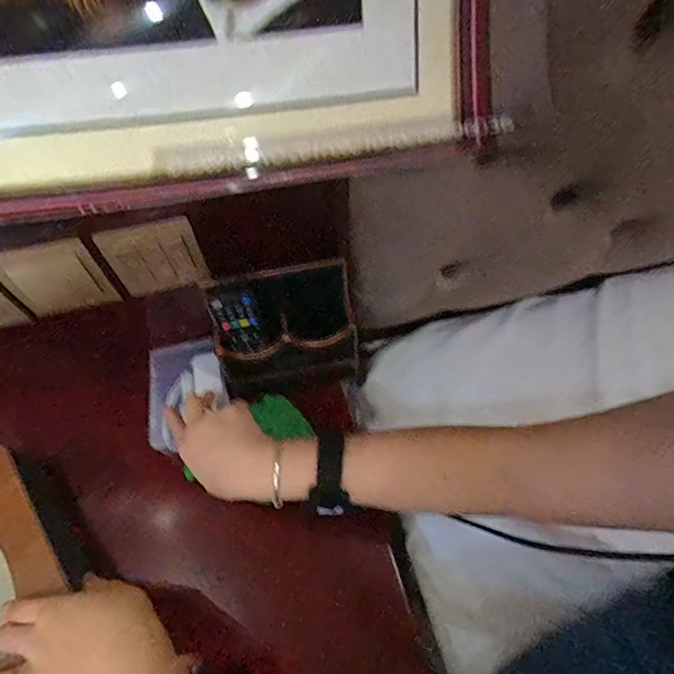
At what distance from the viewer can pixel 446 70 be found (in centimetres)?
19.2

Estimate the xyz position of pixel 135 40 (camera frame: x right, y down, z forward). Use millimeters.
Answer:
(-95, -139, 207)

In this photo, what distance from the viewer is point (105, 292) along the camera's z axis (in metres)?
0.45

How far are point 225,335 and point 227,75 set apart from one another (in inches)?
12.03

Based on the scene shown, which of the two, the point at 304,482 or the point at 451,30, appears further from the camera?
the point at 304,482

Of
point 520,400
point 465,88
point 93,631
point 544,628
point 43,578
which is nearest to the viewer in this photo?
point 465,88

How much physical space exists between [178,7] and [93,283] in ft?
1.01

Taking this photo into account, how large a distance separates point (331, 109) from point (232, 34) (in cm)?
5.8

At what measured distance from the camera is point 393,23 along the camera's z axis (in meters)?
0.19

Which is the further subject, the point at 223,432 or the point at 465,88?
the point at 223,432

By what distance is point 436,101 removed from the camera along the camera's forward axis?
7.40 inches

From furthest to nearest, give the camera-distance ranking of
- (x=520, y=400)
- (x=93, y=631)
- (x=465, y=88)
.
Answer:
(x=520, y=400) → (x=93, y=631) → (x=465, y=88)

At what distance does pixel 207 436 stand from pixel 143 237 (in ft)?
0.65

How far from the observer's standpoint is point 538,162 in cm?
48.6

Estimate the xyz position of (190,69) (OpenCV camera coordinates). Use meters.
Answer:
(-0.070, -0.127, 0.209)

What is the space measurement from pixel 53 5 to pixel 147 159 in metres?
0.07

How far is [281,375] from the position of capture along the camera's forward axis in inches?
21.10

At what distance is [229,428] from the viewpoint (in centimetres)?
42.1

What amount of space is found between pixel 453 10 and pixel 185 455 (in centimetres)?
41.3

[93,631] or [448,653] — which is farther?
[448,653]

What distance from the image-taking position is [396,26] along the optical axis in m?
0.19

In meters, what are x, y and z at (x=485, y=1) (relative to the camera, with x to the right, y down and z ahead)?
(0.063, -0.143, 0.187)

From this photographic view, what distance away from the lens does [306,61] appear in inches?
7.91
